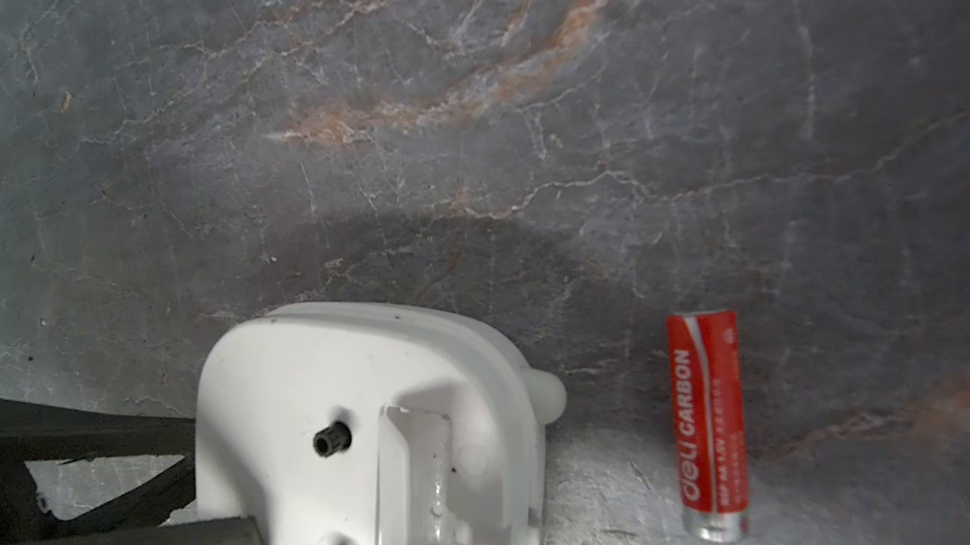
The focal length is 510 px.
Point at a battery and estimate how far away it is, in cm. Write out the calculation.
Pixel: (700, 334)
Edge pixels: (700, 312), (716, 541)
Span in the image = √((716 − 700)² + (541 − 312)²) = 230 px
Physical span ≈ 4.8 cm
Distance from the camera = focal length × physical span / span in the image = 510 × 4.8 / 230 = 10.6 cm
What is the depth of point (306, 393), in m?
0.125
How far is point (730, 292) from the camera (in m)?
0.116
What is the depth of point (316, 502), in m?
0.127
